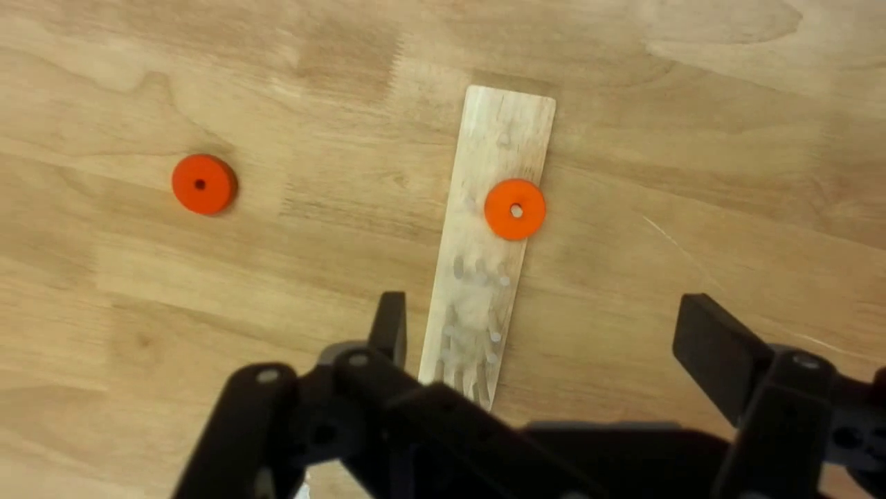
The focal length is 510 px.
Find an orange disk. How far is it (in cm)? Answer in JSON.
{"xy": [515, 210], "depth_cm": 30.9}
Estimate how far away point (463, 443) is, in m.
0.082
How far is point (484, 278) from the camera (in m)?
0.334
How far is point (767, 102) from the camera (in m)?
0.312
